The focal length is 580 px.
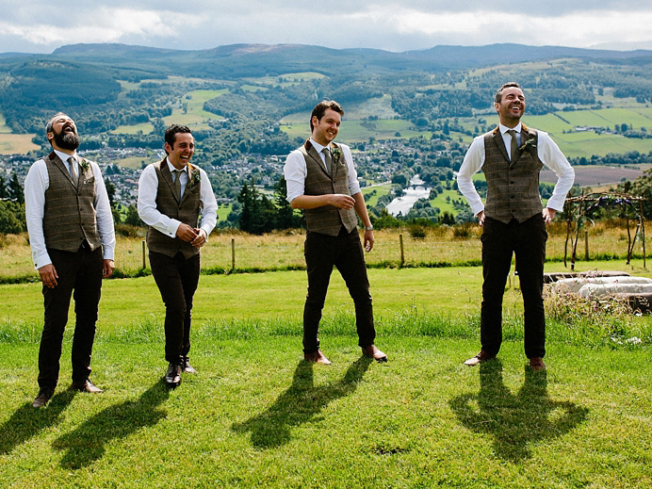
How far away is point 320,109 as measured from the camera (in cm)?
556

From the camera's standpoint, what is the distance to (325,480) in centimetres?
359

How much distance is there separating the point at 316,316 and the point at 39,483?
2997mm

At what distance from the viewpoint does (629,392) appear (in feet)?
16.1

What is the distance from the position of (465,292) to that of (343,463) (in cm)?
1027

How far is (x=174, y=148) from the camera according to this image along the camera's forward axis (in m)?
5.29

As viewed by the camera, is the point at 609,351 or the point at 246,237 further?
the point at 246,237

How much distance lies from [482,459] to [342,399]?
1.33m

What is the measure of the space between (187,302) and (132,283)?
1160 cm

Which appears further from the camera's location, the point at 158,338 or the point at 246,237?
the point at 246,237

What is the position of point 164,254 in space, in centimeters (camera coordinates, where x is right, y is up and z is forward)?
(-152, -10, 538)

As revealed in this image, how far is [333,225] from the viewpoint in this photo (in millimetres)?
5583

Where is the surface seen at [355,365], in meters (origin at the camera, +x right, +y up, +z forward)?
(0.28, -1.17, 5.75)

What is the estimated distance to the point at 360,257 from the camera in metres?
5.85

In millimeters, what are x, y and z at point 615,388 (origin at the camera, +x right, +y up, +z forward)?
(2352, -1172, 4989)

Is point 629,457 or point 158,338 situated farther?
point 158,338

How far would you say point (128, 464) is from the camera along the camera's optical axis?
3.78 meters

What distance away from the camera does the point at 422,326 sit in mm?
7323

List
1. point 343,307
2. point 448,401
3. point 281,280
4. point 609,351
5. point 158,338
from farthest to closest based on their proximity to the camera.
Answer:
point 281,280 > point 343,307 > point 158,338 > point 609,351 > point 448,401

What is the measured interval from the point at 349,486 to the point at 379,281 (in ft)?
42.4

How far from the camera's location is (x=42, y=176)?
15.5 feet

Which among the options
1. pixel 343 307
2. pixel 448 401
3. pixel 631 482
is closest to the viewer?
pixel 631 482

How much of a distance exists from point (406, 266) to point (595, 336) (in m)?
13.3
